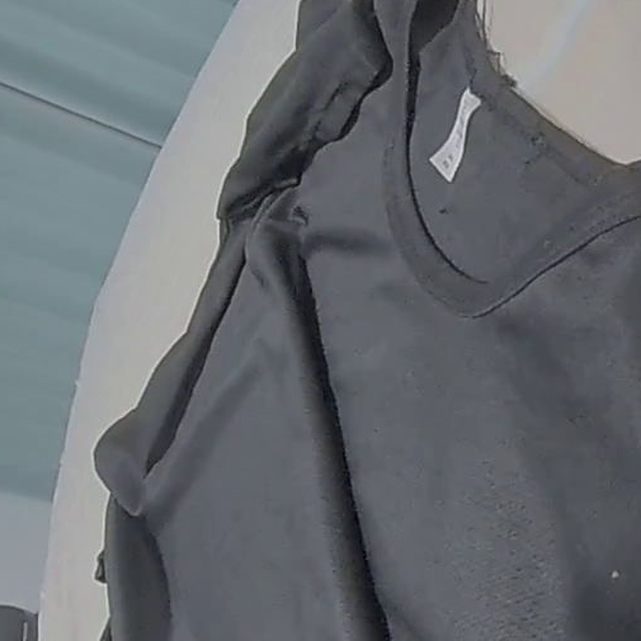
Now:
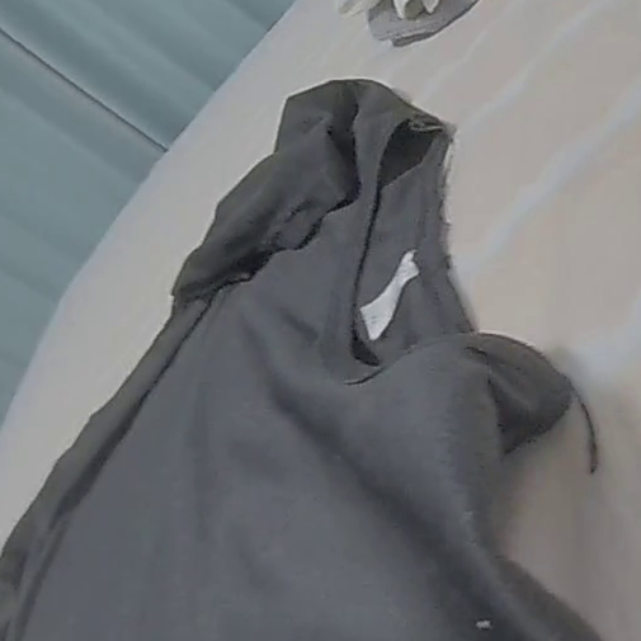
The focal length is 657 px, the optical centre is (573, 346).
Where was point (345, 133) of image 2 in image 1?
[368, 13]
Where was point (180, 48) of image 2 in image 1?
[154, 46]
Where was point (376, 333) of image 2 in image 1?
[450, 174]
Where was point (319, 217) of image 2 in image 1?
[356, 101]
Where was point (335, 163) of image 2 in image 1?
[365, 38]
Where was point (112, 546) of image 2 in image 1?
[210, 484]
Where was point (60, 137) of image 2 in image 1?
[56, 161]
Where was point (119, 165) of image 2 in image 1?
[121, 174]
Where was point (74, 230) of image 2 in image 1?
[91, 248]
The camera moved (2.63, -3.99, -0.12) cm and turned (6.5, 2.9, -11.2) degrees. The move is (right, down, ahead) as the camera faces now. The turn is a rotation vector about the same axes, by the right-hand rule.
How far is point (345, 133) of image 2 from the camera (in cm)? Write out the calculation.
In image 1: (368, 13)
Lens distortion: too large to triangulate
Depth by eye ≈ 29.5 cm
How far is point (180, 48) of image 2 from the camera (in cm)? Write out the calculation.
In image 1: (154, 46)
Lens distortion: too large to triangulate
Depth by eye ≈ 139.4 cm
